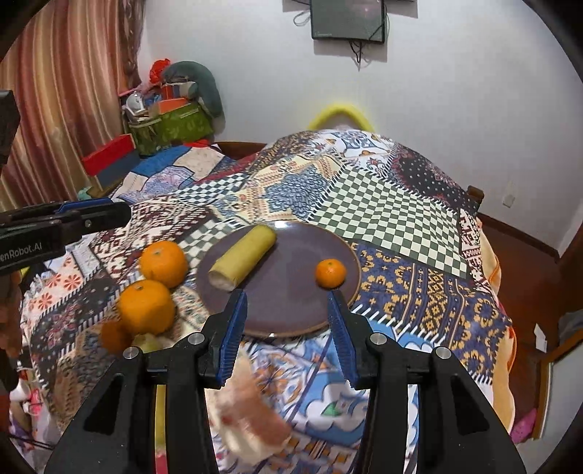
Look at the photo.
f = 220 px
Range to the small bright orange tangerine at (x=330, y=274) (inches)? roughly 9.3 in
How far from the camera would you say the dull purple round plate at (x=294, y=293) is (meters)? roughly 0.245 m
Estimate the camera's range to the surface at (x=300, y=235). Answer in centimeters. roughly 31.3 cm
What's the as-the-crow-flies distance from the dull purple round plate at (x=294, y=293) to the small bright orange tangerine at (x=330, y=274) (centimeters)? roughly 4.5 cm
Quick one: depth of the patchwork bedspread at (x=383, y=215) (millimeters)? roughly 347 mm
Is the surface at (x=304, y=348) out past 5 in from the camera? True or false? true
